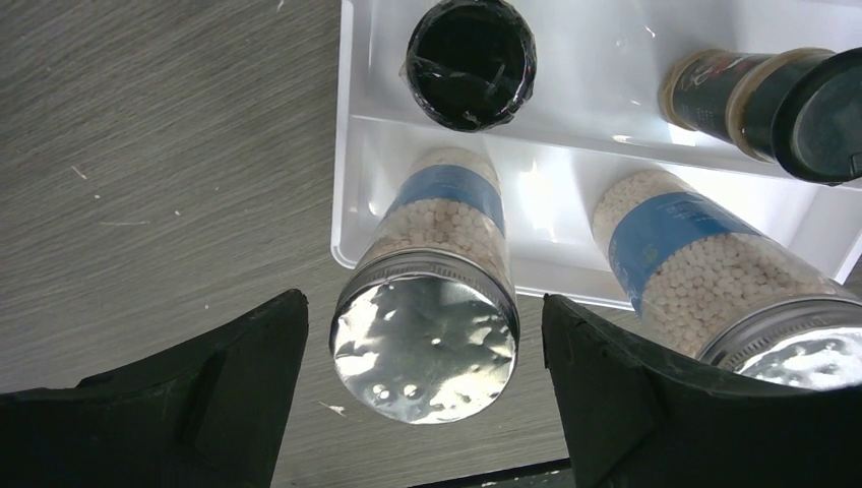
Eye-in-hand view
> Give the along-axis distance from the fingertip plane to the white plastic tray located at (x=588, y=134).
~12.2 cm
> Is the blue label located at (x=674, y=219) found on the right side of the jaws from the camera's view? (yes/no)
yes
> How far is the black-lidded jar located at (x=468, y=71) beyond where the jaws currently end, along the gripper axis?
~4.6 cm
> Which way is the white plastic tray from the fingertips, left or right, and how far?
9.0 cm right
> How far must I translate sideways so my jaws align with the black-lidded jar located at (x=468, y=71)?
1.4 cm right
